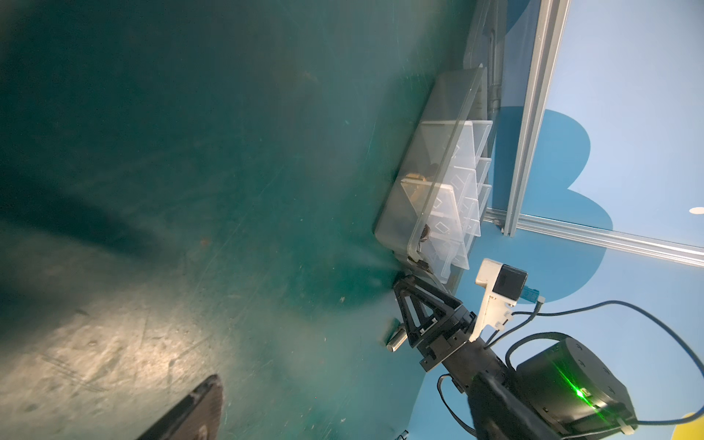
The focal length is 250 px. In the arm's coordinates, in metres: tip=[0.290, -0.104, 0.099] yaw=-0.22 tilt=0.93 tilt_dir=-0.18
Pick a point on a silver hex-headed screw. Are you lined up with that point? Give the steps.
Silver hex-headed screw: at (396, 341)
Where the gripper would land if it went straight down: (232, 284)
Gap right in the picture ~ 0.208 m
Gap up in the picture ~ -0.218 m
Picture right, in the arm's axes = (cos(yaw), sin(yaw)) = (cos(-0.22), sin(-0.22)) = (0.976, -0.218)
Picture up, in the arm's axes = (-sin(yaw), cos(yaw)) = (0.218, 0.976)
Move = gap right * picture right + gap up * picture up = 0.208 * (0.976, -0.218) + (-0.218) * (0.218, 0.976) = (0.155, -0.258) m
Target = tip + move = (0.290, -0.104) + (0.155, -0.258) = (0.445, -0.362) m
Length of the move = sqrt(0.155**2 + (-0.258)**2) = 0.301 m
Lined up (within 0.02 m)? 0.301 >= 0.02, so no
